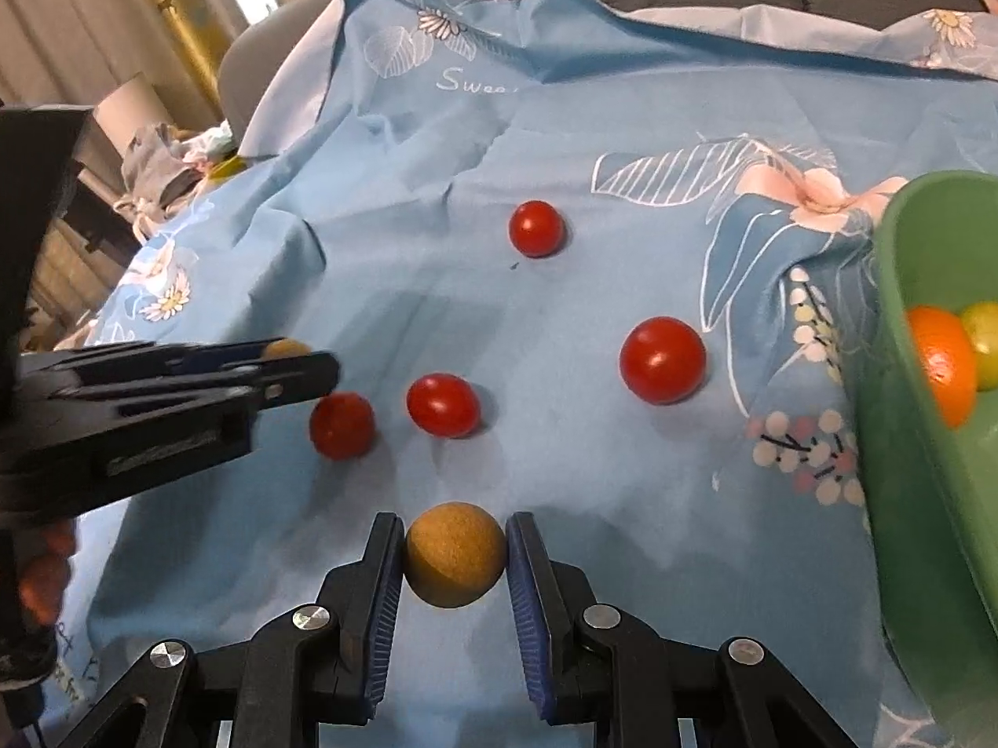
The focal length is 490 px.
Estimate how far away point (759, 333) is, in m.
0.152
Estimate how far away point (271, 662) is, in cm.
6.5
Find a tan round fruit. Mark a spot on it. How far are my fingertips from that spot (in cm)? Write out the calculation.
Where the fingertips would meet: at (459, 535), depth ≈ 12.9 cm
Tan round fruit: at (455, 545), depth ≈ 10.4 cm
Forward = object depth − fingertip depth = 10.4 − 12.9 = -2.5 cm
Right of the fingertips ≈ -0.1 cm
Down from the fingertips ≈ -0.5 cm
Straight-line distance = √(forward² + right² + down²) = √((-2.5)² + (-0.1)² + (-0.5)²) = 2.6 cm
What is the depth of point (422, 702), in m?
0.129
